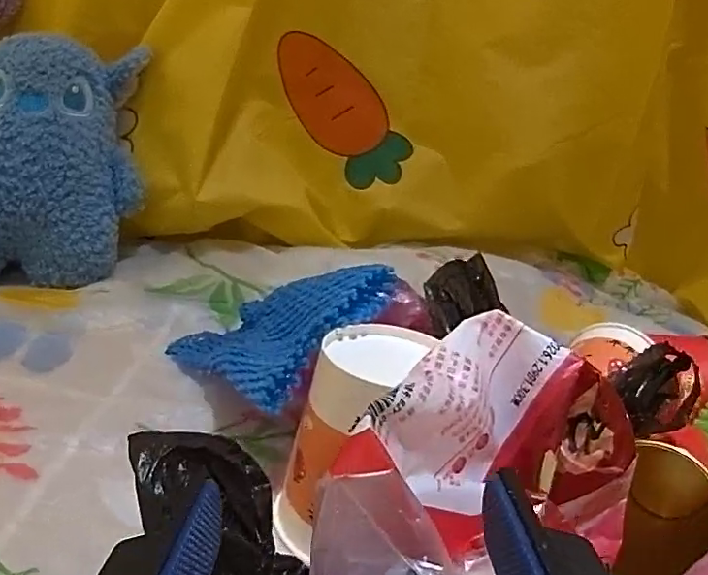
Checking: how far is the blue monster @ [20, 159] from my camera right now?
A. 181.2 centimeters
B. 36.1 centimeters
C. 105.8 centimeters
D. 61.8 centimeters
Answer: B
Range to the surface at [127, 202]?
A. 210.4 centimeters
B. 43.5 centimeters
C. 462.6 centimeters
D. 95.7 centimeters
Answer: B
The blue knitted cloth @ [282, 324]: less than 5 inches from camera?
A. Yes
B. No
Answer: B
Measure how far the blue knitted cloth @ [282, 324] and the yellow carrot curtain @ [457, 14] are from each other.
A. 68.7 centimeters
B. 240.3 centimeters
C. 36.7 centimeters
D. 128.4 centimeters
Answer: C
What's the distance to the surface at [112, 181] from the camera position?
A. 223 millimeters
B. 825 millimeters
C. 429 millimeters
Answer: C
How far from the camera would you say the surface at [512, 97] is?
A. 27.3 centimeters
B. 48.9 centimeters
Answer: B
